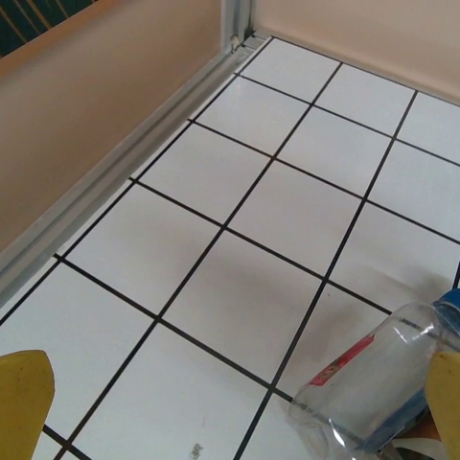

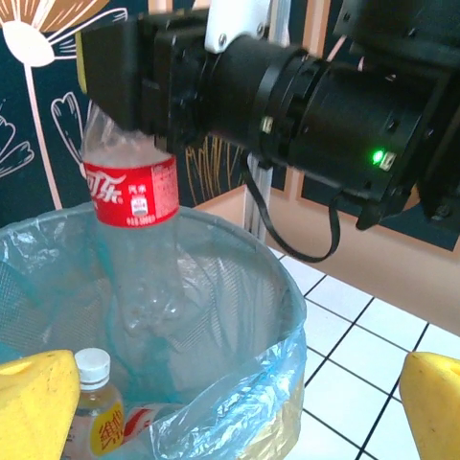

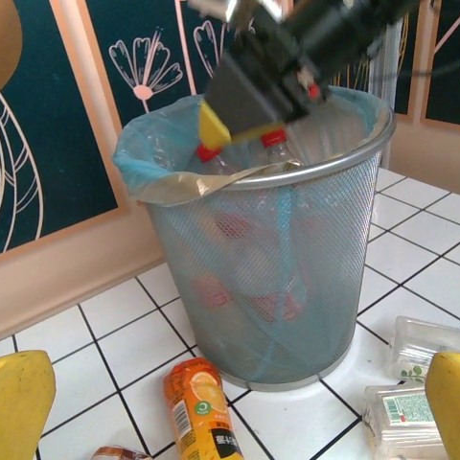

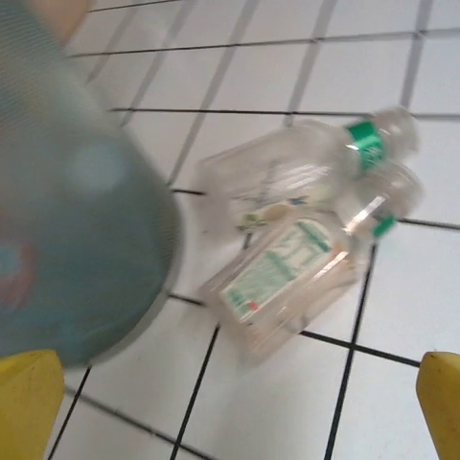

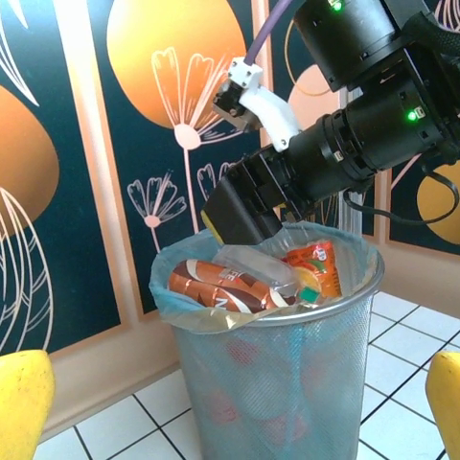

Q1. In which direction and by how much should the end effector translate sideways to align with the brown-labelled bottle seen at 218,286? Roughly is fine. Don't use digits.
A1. Left nineteen millimetres

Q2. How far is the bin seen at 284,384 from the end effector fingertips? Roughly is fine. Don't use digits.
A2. Two hundred eighty-seven millimetres

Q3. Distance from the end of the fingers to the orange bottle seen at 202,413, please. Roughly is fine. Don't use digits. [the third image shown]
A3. Three hundred four millimetres

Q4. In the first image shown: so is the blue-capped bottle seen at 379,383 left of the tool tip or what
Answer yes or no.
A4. No

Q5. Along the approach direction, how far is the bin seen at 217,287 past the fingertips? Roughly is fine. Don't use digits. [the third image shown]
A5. Two hundred sixteen millimetres

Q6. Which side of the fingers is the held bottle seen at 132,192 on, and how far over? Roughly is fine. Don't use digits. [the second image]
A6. Left seventy millimetres

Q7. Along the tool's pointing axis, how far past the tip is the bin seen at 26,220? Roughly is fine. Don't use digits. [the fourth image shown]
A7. One hundred four millimetres

